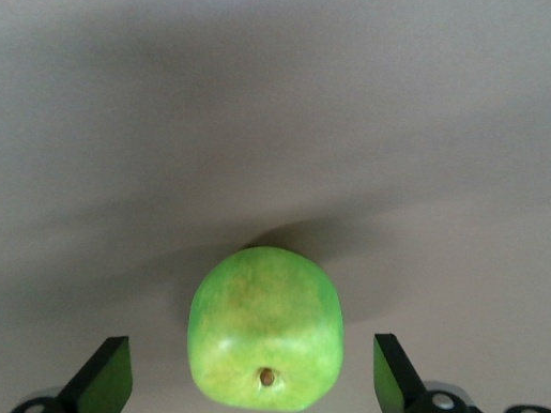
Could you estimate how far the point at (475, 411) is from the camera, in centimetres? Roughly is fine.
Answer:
11 centimeters.
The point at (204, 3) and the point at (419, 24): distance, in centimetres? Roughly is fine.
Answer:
9 centimeters.
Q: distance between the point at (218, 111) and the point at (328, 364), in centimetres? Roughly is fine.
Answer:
13 centimeters.
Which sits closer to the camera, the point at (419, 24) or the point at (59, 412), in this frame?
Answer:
The point at (59, 412).
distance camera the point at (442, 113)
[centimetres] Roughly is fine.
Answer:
20 centimeters.
